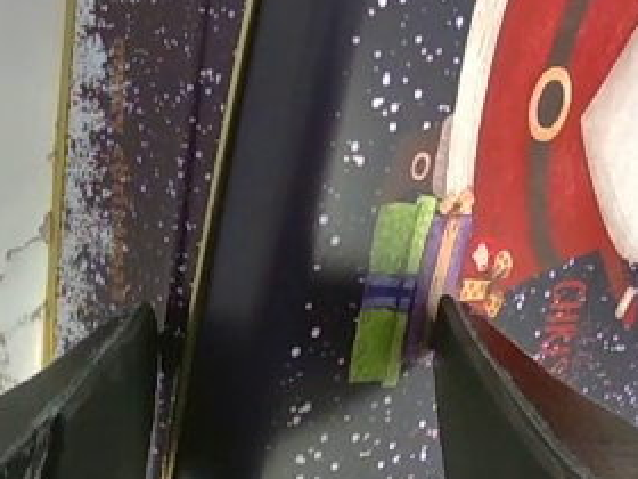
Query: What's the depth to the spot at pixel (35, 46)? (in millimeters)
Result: Approximately 165 millimeters.
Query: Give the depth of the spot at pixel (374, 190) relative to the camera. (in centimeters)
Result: Estimated at 13.2 centimeters.
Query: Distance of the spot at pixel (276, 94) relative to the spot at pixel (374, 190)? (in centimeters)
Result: About 2.1 centimeters apart.
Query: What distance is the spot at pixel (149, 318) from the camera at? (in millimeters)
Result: The spot at pixel (149, 318) sits about 140 millimeters away.
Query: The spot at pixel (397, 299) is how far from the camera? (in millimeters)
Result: I'd say 143 millimeters.
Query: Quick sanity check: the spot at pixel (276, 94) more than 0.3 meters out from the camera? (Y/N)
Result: N
